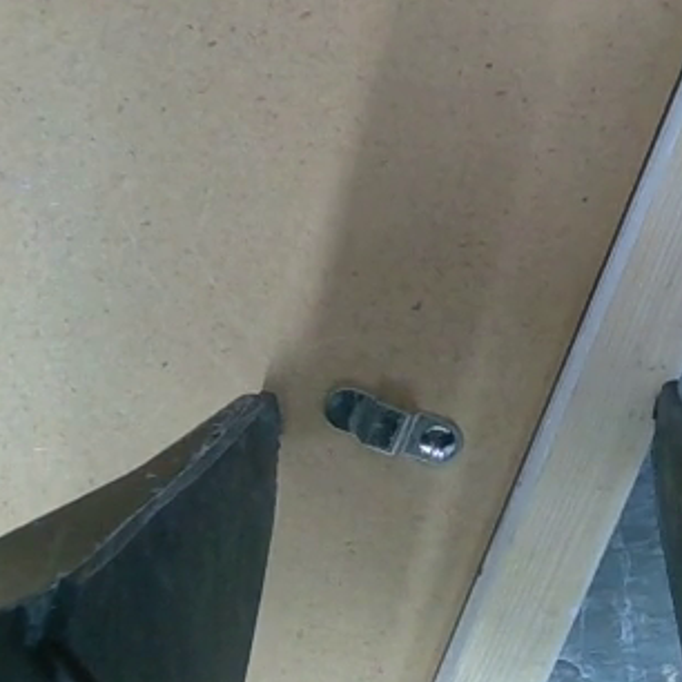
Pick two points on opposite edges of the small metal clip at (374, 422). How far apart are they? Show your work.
True span ≈ 2.2 cm
Endpoints: (323, 406), (457, 449)
Span in pixels = sqrt((457 - 323)^2 + (449 - 406)^2) = 141 px
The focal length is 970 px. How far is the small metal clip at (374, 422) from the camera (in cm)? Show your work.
Depth = focal length * true span / span in pixels = 970 * 2.2 / 141 = 15.1 cm
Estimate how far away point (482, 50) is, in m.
0.143
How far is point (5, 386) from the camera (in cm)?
15.0
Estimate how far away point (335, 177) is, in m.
0.146
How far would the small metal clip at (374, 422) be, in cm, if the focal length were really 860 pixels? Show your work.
Depth = focal length * true span / span in pixels = 860 * 2.2 / 141 = 13.4 cm
